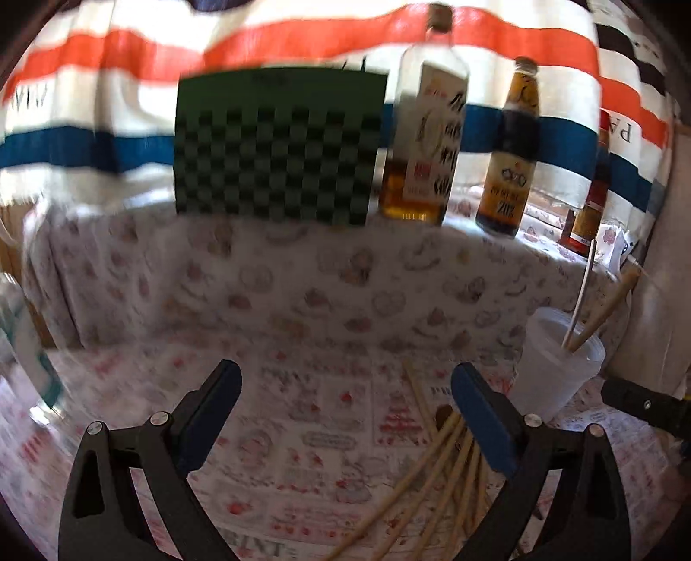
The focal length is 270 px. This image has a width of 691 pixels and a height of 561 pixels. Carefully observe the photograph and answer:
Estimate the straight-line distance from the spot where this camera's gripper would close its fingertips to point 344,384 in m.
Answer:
0.132

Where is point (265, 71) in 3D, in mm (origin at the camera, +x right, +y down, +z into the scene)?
(-59, -162, 143)

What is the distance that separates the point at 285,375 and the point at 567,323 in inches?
12.29

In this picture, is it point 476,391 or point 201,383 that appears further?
point 201,383

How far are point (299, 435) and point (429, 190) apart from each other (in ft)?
0.813

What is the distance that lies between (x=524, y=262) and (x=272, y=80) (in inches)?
12.14

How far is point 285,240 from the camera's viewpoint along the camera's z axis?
0.763 feet

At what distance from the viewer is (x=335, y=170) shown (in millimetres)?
189

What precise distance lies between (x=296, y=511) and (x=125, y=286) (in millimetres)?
319

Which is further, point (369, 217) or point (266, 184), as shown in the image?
point (369, 217)

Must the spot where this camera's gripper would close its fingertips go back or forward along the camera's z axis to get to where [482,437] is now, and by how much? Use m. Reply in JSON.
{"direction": "back", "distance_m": 0.056}

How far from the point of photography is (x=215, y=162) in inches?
7.09

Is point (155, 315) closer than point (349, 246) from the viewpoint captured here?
No

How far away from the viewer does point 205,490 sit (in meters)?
0.128

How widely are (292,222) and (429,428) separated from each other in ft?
0.727

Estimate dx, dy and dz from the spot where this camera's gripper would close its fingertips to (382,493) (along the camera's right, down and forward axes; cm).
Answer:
(2.8, 11.6, 1.9)

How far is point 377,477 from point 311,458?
5.3cm

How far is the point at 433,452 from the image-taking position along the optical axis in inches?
7.23

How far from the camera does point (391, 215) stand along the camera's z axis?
248mm

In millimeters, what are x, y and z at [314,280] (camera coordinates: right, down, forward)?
(-28, -8, 251)

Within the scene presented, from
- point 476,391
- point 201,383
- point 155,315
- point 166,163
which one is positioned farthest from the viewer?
point 155,315

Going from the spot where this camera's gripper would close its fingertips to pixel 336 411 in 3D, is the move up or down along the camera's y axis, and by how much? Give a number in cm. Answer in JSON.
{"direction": "down", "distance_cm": 7.5}

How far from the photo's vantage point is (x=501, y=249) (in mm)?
247

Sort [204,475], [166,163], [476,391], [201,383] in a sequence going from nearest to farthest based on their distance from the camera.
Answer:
[476,391] → [204,475] → [201,383] → [166,163]

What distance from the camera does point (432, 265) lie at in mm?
252

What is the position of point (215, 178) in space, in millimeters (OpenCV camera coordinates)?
(-105, -91, 187)

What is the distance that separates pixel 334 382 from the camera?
0.248 m
